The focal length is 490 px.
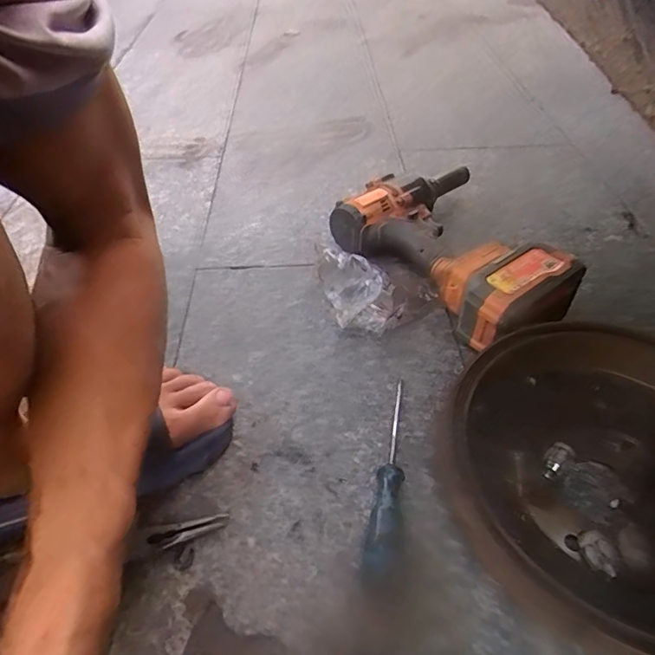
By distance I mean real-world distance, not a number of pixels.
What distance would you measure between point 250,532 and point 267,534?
1.3 centimetres

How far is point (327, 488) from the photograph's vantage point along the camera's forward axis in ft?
1.352

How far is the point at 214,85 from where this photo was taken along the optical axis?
3.268 feet

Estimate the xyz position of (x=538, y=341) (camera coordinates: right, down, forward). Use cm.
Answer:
(19.1, 1.3, 44.2)

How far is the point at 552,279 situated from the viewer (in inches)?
18.28

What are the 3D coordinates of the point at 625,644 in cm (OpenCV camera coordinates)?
(20.2, 21.4, 33.0)

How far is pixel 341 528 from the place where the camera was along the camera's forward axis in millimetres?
389

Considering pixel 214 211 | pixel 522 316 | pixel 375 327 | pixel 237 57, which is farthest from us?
pixel 237 57

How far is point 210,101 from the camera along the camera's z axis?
3.080 ft

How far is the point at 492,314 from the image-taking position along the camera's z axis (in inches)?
17.72

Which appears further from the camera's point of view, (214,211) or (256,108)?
(256,108)

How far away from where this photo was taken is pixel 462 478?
16.23 inches

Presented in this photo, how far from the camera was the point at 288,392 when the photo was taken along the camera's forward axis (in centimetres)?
48.6

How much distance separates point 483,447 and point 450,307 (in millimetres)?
158

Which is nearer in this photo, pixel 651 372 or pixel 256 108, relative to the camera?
pixel 651 372

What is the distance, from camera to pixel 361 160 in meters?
0.784

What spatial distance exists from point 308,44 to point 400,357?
1010 mm

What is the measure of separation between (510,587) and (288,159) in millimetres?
673

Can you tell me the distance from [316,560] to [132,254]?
0.855 feet

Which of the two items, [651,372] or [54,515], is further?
[651,372]

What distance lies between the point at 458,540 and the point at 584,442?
143mm

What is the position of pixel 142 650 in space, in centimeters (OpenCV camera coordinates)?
(-12.7, 22.2, 33.7)

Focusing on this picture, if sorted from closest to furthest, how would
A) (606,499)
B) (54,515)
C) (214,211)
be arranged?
(54,515)
(606,499)
(214,211)
